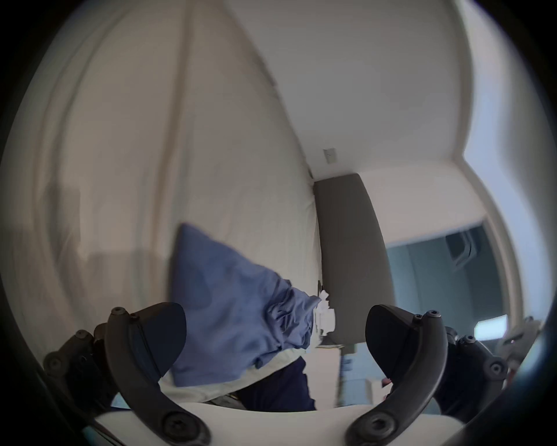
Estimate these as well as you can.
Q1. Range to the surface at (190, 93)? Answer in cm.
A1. 17.5 cm

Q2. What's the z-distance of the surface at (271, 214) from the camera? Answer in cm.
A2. 44.2 cm

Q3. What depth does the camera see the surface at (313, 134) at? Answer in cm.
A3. 129.2 cm

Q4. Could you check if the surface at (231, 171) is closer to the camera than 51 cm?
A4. yes

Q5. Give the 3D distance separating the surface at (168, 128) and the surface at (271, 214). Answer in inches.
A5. 12.9 in

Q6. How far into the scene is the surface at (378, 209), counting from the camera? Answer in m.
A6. 1.319 m

